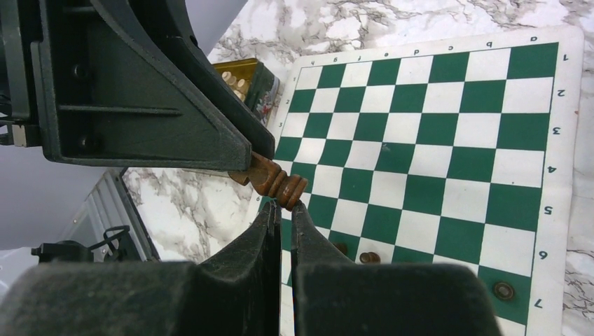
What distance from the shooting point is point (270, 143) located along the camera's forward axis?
158 millimetres

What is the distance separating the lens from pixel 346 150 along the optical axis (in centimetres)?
36.9

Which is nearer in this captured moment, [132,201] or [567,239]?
[567,239]

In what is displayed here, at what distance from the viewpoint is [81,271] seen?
3.4cm

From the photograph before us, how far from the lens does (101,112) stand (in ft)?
0.422

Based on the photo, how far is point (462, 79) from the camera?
1.058 ft

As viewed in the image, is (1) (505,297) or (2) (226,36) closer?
(1) (505,297)

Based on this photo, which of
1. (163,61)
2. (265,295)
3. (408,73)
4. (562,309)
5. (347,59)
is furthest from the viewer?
(347,59)

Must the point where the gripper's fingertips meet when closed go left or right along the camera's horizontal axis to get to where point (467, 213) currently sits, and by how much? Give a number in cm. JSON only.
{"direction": "right", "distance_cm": 16.2}

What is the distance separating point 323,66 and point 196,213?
0.968ft

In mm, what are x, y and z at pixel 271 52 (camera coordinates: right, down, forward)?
(-45, -195, 506)

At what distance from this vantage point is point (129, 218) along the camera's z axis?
563mm

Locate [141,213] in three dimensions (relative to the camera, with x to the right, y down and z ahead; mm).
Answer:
(-287, 81, 554)

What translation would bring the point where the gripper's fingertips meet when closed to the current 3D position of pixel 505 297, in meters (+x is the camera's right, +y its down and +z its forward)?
(0.172, 0.084, 0.093)

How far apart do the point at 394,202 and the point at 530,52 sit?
199mm

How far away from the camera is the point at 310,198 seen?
374 mm

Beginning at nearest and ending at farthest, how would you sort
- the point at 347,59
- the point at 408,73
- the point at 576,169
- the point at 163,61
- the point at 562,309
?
the point at 163,61, the point at 562,309, the point at 576,169, the point at 408,73, the point at 347,59

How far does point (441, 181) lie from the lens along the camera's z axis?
30.0 cm

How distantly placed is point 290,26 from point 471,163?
360 mm

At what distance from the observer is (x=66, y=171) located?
61.8 cm

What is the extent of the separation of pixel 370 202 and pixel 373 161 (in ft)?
0.158

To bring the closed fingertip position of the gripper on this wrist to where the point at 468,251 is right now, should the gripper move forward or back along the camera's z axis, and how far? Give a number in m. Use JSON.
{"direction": "forward", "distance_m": 0.120}

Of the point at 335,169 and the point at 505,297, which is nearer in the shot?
the point at 505,297

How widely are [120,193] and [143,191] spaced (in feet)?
0.241

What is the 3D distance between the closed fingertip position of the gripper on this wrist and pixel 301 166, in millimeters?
247

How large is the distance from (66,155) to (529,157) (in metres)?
0.336

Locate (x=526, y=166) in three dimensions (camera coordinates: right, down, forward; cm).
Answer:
(20.2, -0.3, 26.7)
